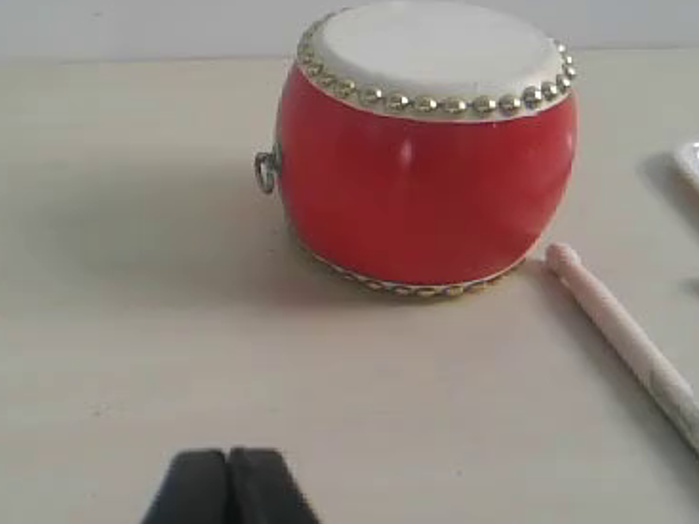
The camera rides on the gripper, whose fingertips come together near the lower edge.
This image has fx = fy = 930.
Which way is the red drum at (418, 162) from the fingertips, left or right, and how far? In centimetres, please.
Something like 8.1 cm right.

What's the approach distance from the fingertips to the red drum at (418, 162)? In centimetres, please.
Roughly 27.6 cm.

